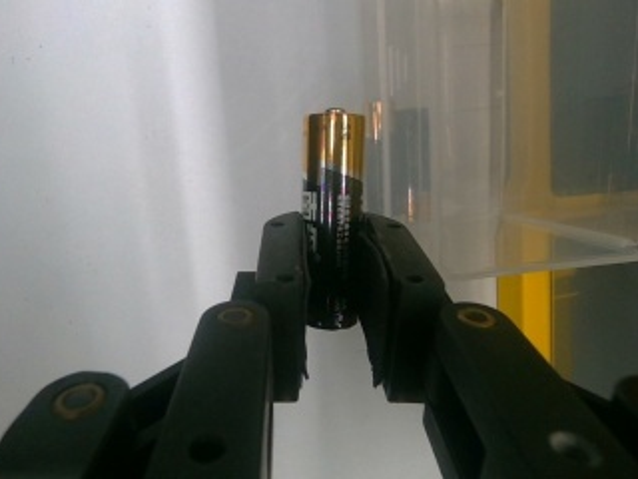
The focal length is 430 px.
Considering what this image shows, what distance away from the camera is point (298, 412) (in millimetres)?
240

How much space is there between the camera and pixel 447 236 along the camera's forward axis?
23.7cm

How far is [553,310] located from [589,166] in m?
0.077

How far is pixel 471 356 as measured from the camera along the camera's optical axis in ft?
0.196

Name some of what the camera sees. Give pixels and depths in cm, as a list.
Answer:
- battery (333,214): 8.7 cm

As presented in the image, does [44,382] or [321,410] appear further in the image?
[321,410]

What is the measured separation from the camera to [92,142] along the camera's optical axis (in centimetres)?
19.1

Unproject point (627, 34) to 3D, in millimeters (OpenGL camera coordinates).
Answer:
(111, 74, -162)

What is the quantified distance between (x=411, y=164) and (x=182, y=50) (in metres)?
0.123

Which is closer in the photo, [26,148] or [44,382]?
[26,148]

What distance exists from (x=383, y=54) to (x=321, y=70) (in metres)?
0.032

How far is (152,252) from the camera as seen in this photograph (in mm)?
206

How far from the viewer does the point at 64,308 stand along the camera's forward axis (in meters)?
0.202

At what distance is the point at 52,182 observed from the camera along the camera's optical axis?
190 millimetres

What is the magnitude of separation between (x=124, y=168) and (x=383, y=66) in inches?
5.24

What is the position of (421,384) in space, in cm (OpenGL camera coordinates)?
(1.8, -2.5, -7.6)

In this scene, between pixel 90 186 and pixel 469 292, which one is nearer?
pixel 90 186

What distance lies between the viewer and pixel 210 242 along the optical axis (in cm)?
21.1
